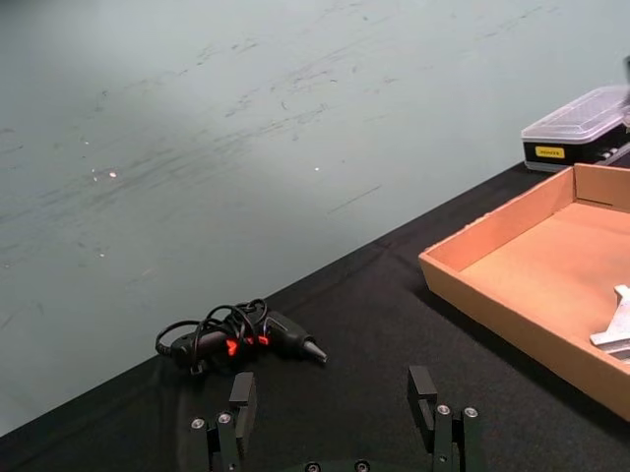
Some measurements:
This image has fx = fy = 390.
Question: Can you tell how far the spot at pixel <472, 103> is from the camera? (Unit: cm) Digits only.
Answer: 77.6

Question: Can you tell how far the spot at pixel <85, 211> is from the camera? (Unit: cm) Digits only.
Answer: 61.5

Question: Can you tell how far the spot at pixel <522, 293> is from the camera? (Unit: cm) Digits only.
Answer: 31.1

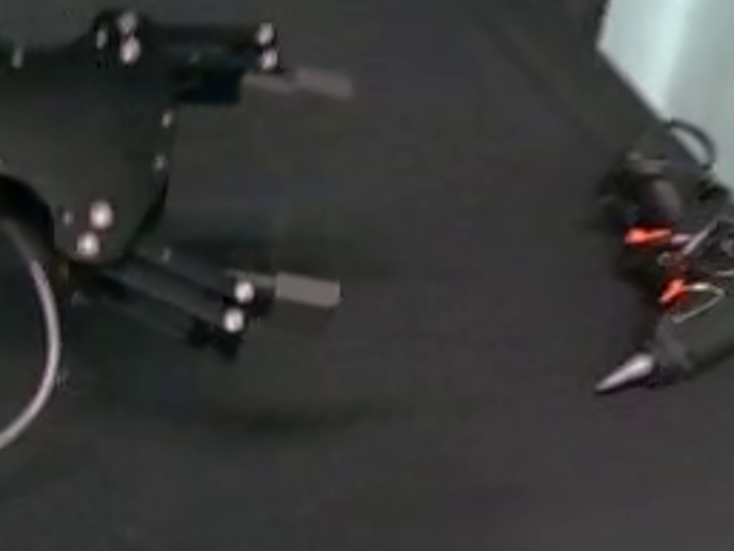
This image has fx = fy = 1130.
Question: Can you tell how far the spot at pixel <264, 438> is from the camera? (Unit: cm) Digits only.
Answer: 40.8

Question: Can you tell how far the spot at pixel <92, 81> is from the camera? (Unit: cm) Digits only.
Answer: 33.9

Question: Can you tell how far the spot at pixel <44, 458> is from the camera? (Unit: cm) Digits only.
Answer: 38.6

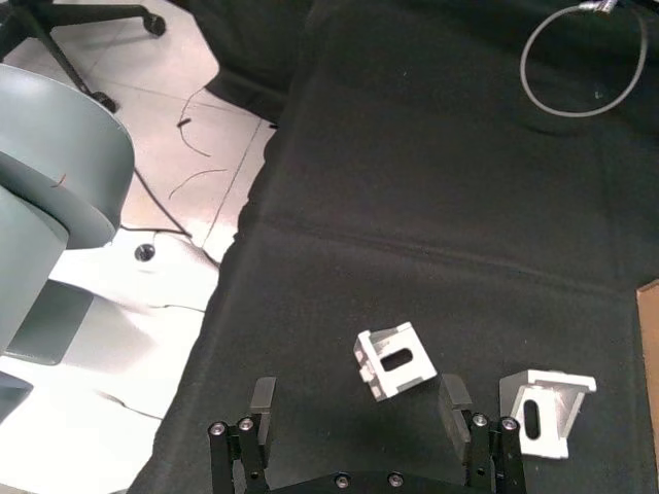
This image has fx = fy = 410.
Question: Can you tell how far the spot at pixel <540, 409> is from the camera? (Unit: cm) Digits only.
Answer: 23.1

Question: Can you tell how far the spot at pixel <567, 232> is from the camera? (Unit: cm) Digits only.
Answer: 28.7

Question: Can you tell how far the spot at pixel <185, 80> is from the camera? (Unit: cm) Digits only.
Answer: 133.9

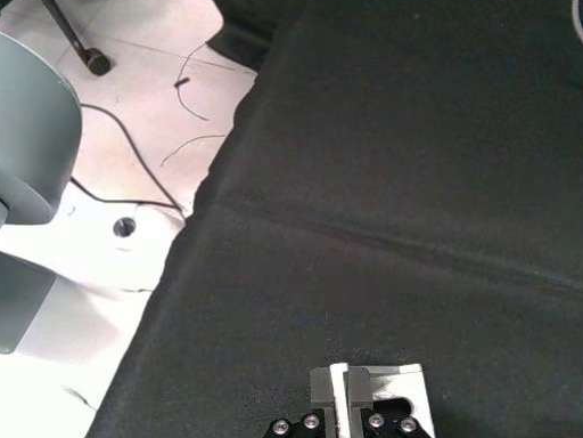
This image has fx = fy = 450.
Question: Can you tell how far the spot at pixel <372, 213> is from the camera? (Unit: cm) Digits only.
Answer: 23.6

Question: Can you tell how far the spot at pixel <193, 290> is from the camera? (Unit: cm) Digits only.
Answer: 22.6

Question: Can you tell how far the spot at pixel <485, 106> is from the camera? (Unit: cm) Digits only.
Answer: 26.0

